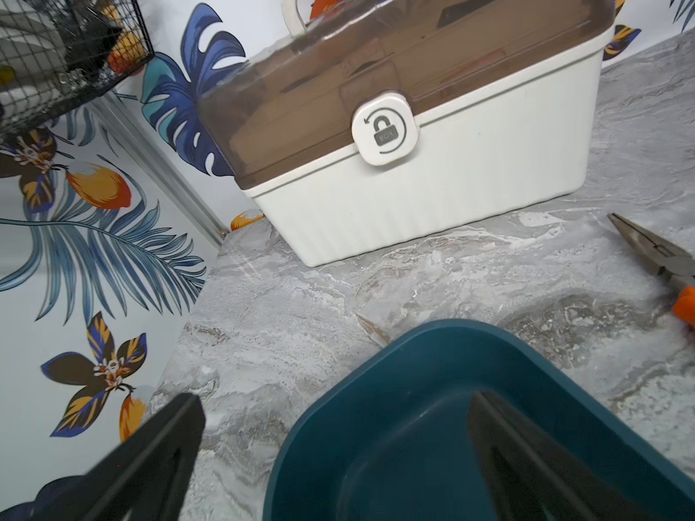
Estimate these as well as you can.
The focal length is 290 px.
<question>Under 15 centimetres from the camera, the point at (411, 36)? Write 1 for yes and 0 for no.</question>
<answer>0</answer>
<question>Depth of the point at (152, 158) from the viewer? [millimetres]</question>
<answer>478 millimetres</answer>
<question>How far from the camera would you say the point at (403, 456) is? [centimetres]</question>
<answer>20.5 centimetres</answer>
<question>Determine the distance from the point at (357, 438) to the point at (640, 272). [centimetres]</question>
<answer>23.1 centimetres</answer>
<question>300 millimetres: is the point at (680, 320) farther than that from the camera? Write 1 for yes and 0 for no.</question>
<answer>0</answer>
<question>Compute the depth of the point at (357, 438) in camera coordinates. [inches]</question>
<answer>8.2 inches</answer>
